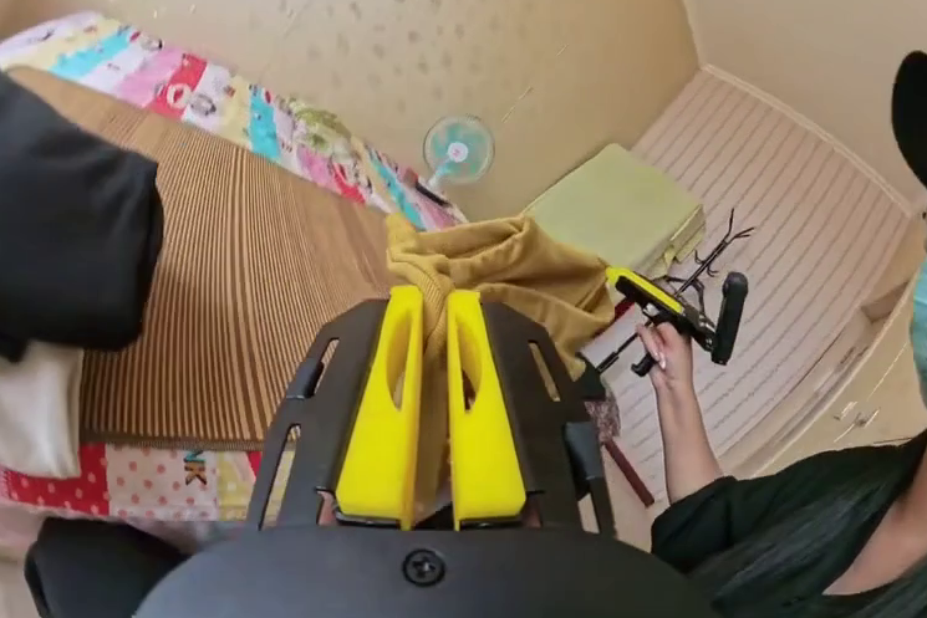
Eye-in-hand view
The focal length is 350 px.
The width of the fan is 1.2ft.
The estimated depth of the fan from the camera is 5.6ft.
